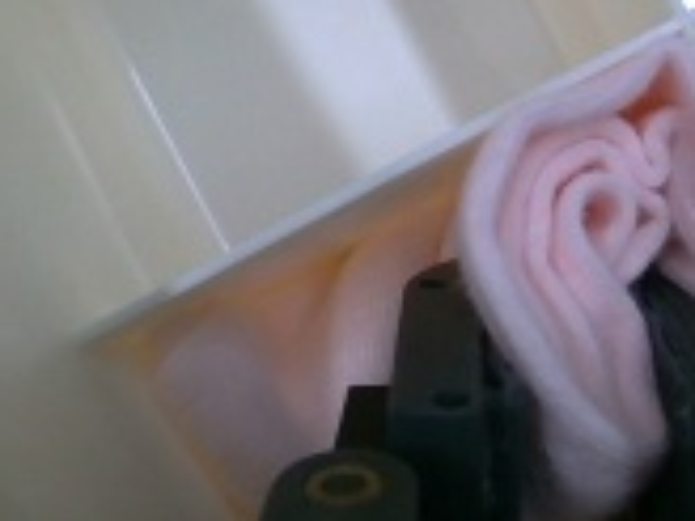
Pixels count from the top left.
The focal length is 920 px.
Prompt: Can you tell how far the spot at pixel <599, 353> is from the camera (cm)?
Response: 8.0

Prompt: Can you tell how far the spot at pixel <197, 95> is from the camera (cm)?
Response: 13.6

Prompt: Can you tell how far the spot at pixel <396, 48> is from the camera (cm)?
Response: 13.3

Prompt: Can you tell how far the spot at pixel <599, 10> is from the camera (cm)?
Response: 12.5

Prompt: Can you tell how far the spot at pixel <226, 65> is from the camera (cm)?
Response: 13.6

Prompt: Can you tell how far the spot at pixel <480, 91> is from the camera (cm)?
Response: 13.2

